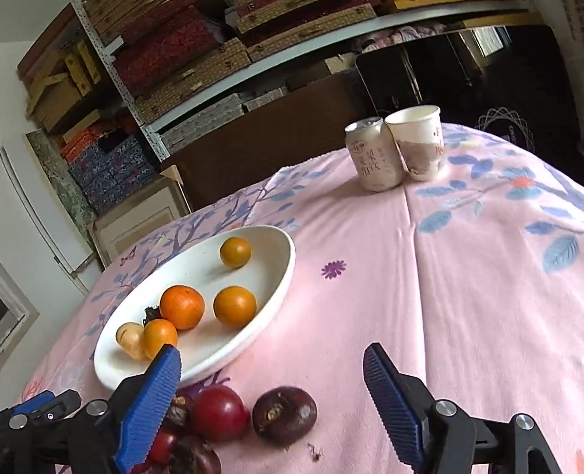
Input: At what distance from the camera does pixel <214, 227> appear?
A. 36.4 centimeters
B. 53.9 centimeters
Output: B
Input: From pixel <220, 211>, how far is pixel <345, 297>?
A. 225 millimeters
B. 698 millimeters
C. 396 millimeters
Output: C
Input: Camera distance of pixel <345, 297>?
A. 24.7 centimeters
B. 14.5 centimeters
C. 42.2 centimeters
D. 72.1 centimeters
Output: A
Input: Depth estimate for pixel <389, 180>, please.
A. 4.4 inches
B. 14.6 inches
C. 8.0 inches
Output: B
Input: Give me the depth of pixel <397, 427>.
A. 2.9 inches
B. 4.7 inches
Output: A
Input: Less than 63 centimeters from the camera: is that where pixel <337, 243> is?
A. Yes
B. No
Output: A
